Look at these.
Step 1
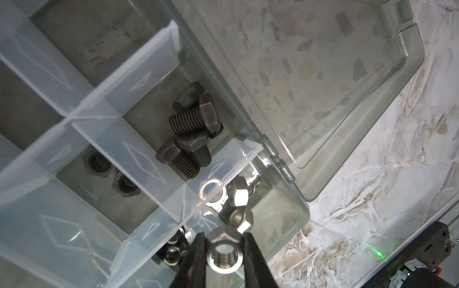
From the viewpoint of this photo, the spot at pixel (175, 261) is 15.0 cm away.
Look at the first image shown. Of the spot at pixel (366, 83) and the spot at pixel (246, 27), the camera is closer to the spot at pixel (246, 27).
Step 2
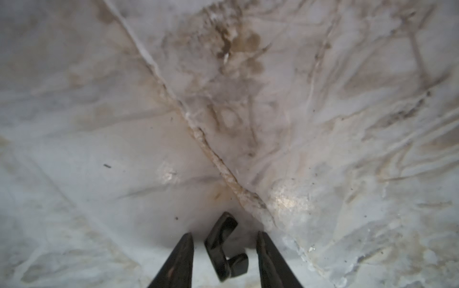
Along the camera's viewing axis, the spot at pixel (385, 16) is 6.6 cm out.
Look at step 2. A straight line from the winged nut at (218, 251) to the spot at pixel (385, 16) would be 12.6 cm long.
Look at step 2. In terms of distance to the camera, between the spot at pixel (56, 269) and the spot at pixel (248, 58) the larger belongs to the spot at pixel (56, 269).
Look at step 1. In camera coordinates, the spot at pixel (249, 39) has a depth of 13.8 cm.
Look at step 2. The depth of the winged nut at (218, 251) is 8.9 cm.
